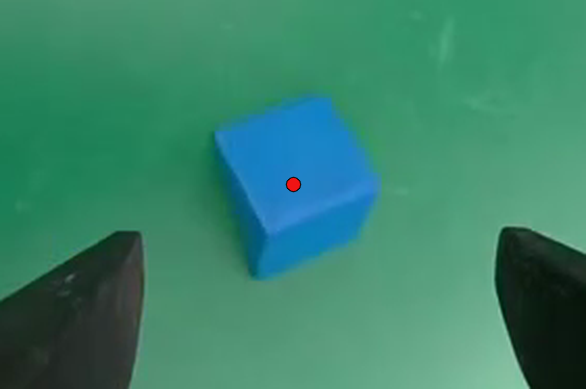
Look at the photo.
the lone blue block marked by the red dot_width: 33 millimetres
